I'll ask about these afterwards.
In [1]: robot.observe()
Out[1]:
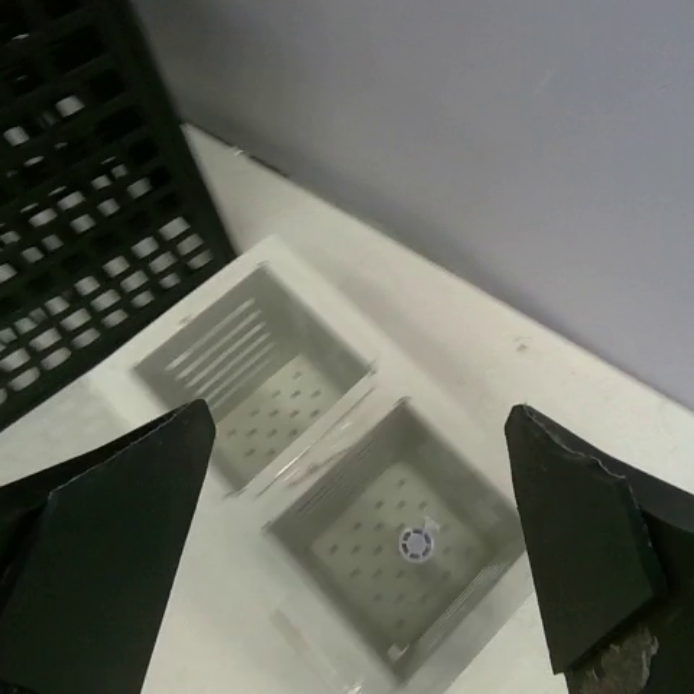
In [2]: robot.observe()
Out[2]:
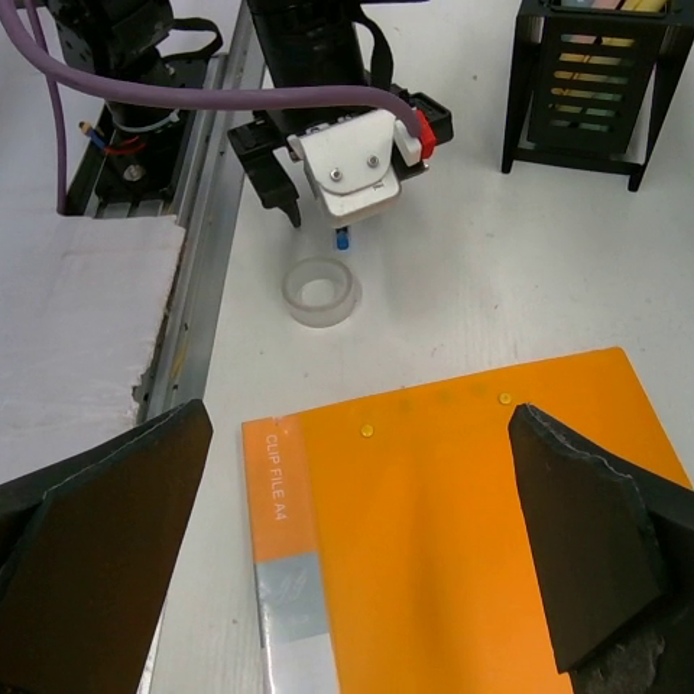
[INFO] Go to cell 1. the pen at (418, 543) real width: 2.1 cm
